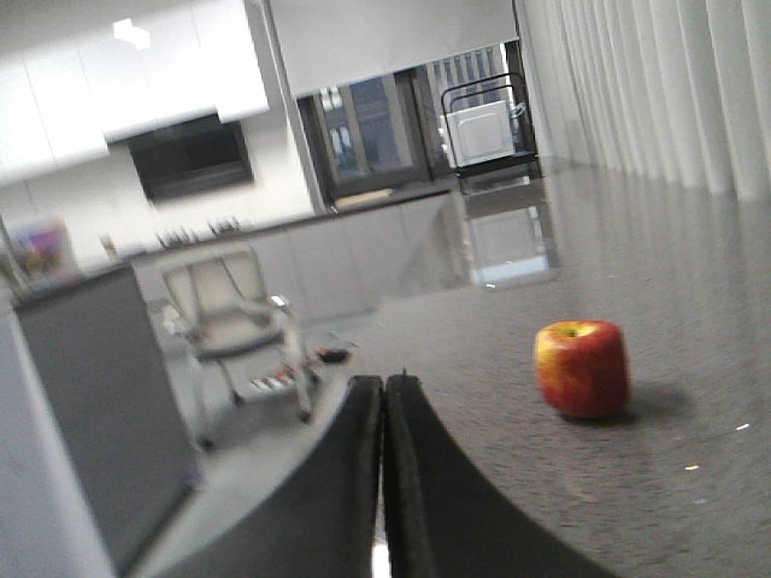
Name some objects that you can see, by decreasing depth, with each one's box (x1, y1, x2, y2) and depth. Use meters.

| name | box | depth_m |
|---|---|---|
| beige chair | [158, 243, 312, 449] | 2.721 |
| white curtain | [514, 0, 771, 199] | 1.354 |
| red apple | [534, 320, 630, 418] | 0.412 |

